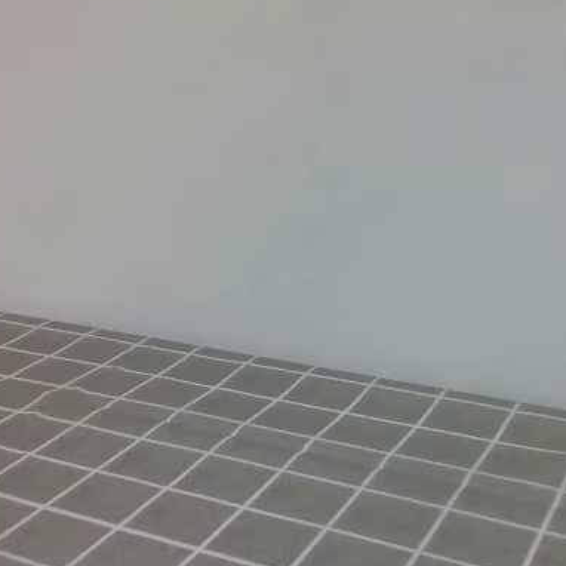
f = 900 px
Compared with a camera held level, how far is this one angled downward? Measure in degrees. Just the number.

18

